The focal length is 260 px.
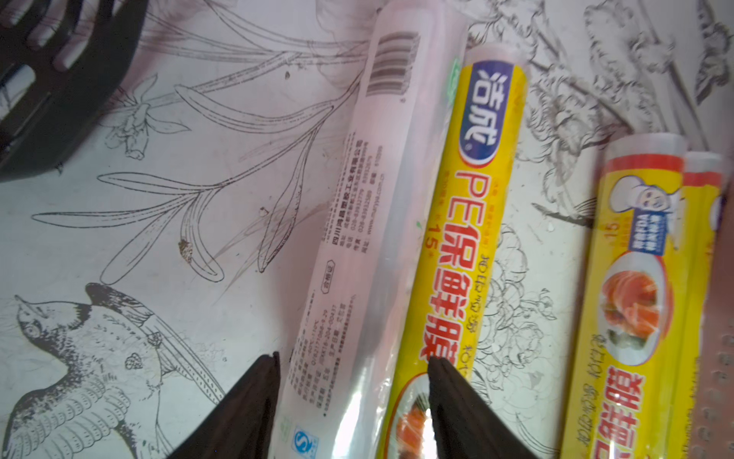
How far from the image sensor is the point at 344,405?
99mm

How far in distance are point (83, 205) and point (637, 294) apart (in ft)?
1.014

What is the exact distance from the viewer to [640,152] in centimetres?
17.4

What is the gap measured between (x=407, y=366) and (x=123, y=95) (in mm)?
179

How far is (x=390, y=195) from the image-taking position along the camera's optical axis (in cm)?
10.5

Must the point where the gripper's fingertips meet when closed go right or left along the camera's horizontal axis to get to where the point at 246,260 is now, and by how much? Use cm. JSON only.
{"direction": "left", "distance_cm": 5.7}

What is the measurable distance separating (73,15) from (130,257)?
0.332 feet

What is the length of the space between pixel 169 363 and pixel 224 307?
1.33 inches

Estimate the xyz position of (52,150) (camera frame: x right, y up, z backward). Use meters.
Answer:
(-0.125, 0.029, -0.106)

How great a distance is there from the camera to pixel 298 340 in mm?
112

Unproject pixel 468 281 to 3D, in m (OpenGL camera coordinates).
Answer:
(0.055, -0.026, -0.125)

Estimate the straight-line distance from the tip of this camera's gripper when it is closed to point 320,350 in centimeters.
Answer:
1.6

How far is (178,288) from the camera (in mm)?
126

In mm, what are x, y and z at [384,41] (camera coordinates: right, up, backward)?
(13, 78, -116)

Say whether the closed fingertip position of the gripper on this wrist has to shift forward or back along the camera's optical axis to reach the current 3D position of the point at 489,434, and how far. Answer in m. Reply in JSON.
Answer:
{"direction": "back", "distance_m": 0.034}

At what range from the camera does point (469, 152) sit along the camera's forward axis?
130 mm

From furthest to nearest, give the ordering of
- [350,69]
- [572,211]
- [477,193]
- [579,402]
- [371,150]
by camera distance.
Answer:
[572,211], [579,402], [350,69], [477,193], [371,150]

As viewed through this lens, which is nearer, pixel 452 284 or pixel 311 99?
pixel 452 284

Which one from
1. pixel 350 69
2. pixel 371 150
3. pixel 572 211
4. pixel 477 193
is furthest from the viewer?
pixel 572 211

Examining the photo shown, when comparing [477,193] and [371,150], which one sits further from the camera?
[477,193]

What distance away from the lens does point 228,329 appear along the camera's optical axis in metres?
0.133

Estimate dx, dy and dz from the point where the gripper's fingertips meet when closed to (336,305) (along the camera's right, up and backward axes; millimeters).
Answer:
(-7, 20, -8)

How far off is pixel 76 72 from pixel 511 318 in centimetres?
25.9

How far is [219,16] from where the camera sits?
0.433ft

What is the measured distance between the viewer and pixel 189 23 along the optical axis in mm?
128

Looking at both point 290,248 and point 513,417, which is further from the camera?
point 513,417

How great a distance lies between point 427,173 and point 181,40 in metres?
0.135
